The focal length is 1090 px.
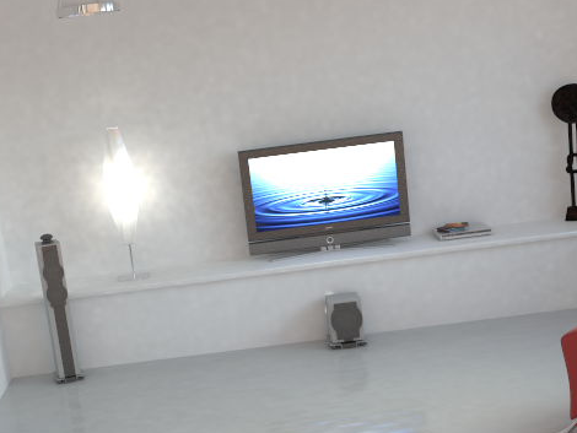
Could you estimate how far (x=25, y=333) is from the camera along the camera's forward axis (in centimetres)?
871

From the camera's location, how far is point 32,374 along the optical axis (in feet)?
28.8

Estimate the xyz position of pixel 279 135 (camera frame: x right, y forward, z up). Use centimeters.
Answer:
(-8, 923, 67)

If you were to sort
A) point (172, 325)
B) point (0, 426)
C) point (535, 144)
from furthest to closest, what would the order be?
point (535, 144)
point (172, 325)
point (0, 426)

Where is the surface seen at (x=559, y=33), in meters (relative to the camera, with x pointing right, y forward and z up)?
(2.22, 9.28, 1.49)

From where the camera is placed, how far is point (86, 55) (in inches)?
354

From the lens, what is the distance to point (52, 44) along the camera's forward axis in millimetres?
8975

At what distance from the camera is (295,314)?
29.1 feet

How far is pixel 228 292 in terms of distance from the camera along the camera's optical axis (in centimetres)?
879

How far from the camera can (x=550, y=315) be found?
8873 millimetres

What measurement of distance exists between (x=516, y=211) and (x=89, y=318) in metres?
3.74

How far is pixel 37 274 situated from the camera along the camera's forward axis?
9.25 meters

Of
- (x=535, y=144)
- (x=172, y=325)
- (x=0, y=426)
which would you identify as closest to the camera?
(x=0, y=426)

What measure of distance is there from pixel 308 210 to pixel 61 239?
212cm

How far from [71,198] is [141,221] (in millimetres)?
622

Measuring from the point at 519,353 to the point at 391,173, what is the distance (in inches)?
76.9

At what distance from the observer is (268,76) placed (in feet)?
30.0

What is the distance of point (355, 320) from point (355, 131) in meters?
1.69

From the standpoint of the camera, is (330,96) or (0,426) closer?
(0,426)

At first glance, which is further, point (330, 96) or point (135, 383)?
point (330, 96)

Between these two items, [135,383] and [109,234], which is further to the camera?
[109,234]

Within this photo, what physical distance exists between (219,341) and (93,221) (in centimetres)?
151

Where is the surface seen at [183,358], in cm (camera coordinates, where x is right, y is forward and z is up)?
(-85, 877, -116)
